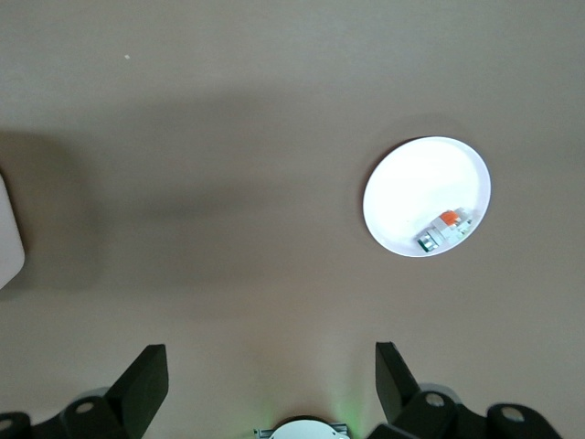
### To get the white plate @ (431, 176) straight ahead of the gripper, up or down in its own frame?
up

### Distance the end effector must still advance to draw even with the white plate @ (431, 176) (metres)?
0.359

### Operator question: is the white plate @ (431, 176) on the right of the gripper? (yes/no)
Yes

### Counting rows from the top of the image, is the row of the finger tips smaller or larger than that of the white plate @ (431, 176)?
Larger

